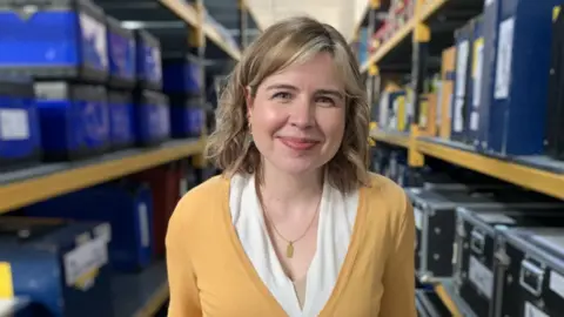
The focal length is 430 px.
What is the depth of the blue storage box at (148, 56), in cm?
160.2
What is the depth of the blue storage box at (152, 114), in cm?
158.2
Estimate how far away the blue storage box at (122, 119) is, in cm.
140.0
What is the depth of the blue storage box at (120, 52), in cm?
137.3
